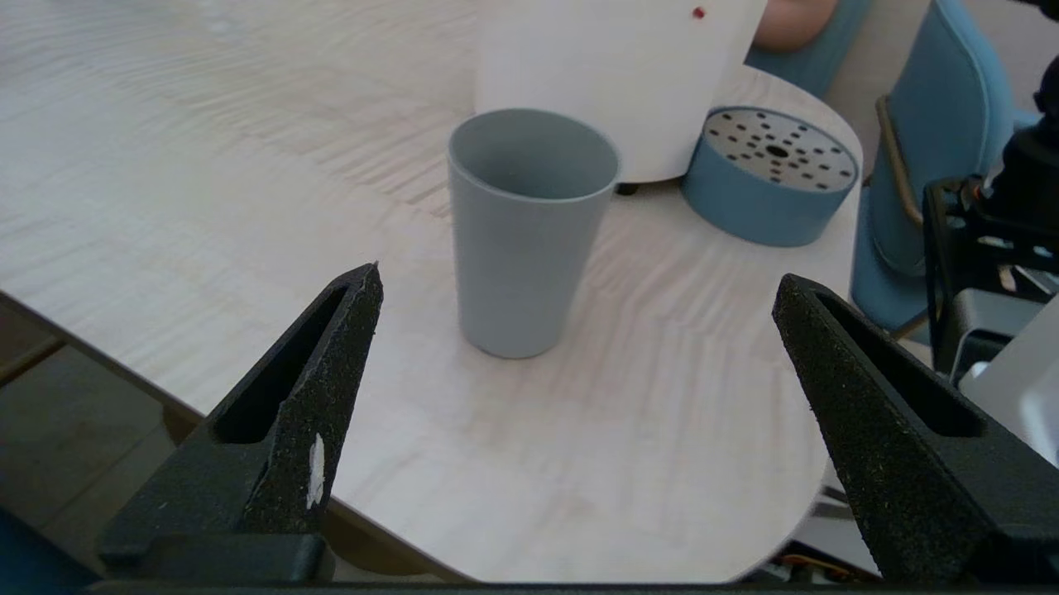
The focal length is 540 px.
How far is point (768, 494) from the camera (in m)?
0.26
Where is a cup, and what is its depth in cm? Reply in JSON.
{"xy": [525, 231], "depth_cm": 23.3}
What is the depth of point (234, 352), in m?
0.29
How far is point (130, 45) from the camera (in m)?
0.54
